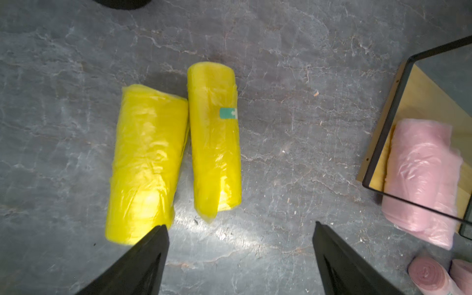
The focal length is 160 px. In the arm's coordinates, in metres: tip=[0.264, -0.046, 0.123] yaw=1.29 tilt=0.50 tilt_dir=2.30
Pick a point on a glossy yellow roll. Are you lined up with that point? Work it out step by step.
Glossy yellow roll: pixel (153, 120)
Going straight down, the gripper lands at: (219, 195)
Error right in the picture ~ -0.057 m
Error up in the picture ~ 0.067 m
Picture right, in the arm's axes = (cos(yaw), sin(yaw)) = (cos(1.29), sin(1.29)) = (0.277, 0.961)
Picture up, in the arm's axes = (-sin(yaw), cos(yaw)) = (-0.961, 0.277)
Move = error right * picture right + error up * picture up = -0.057 * (0.277, 0.961) + 0.067 * (-0.961, 0.277) = (-0.080, -0.036) m
Target = tip + move = (0.264, -0.046) + (-0.080, -0.036) = (0.184, -0.082) m
Distance to move = sqrt((-0.080)**2 + (-0.036)**2) = 0.088 m
Lined up (within 0.02 m)? 0.088 >= 0.02, so no
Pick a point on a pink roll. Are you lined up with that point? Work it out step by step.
Pink roll: pixel (430, 277)
Going straight down, the gripper lands at: (219, 195)
Error right in the picture ~ 0.370 m
Error up in the picture ~ -0.182 m
Picture right, in the arm's axes = (cos(yaw), sin(yaw)) = (cos(1.29), sin(1.29)) = (0.277, 0.961)
Picture up, in the arm's axes = (-sin(yaw), cos(yaw)) = (-0.961, 0.277)
Move = error right * picture right + error up * picture up = 0.370 * (0.277, 0.961) + (-0.182) * (-0.961, 0.277) = (0.277, 0.305) m
Target = tip + move = (0.264, -0.046) + (0.277, 0.305) = (0.541, 0.259) m
Distance to move = sqrt(0.277**2 + 0.305**2) = 0.412 m
Lined up (within 0.02 m)? 0.412 >= 0.02, so no
